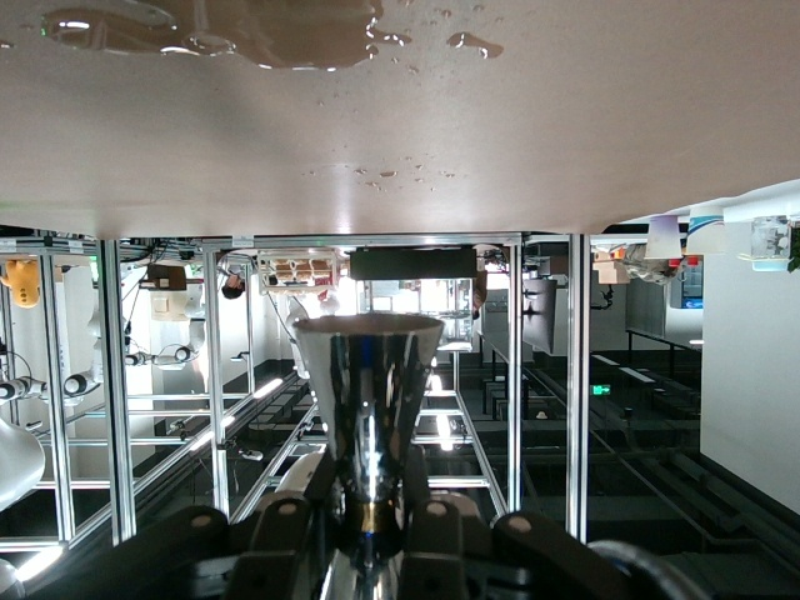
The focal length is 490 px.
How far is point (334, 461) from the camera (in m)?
0.141
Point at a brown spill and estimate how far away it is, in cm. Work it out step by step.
Location: (301, 34)
Endpoints: (46, 35), (406, 35)
Size in pixels = 406 - 46 = 360 px
Actual size ~ 14.4 cm
Depth = focal length * actual size / size in pixels = 490 * 14.4 / 360 = 19.6 cm
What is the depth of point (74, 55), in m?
0.210
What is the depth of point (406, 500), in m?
0.127
